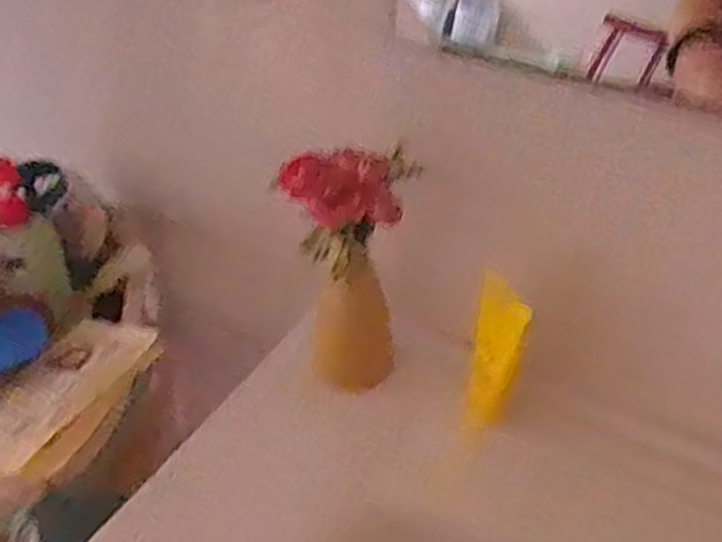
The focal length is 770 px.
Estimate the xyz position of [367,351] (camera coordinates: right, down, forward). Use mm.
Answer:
(5, 69, 664)

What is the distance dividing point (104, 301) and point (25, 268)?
82 mm

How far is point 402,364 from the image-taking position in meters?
0.694

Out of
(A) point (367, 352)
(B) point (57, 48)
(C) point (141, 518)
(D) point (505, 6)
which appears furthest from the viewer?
(D) point (505, 6)

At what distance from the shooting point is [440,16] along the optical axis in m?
2.015

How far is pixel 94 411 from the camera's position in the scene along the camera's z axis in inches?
24.86

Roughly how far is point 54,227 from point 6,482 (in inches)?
10.71

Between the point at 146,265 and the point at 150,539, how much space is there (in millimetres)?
294

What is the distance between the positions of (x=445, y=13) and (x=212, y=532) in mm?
1697

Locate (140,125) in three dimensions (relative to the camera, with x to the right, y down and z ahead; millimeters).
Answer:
(-293, -194, 1013)

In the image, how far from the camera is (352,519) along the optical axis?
0.640 m

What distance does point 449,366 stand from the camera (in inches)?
27.05

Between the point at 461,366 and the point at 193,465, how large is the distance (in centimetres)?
24.4

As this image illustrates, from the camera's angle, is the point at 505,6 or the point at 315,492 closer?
the point at 315,492

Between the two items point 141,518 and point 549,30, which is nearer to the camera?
point 141,518

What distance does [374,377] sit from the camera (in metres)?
0.678

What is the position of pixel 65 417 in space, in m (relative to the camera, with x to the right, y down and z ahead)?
(-0.237, 0.117, 0.617)

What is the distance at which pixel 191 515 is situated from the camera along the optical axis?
610 mm

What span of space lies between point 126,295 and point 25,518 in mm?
245

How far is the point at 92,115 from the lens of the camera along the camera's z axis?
99.3 centimetres

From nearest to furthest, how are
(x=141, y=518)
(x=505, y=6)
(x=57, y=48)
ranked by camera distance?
1. (x=141, y=518)
2. (x=57, y=48)
3. (x=505, y=6)

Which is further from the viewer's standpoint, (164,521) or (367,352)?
(367,352)

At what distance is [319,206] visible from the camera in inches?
22.02
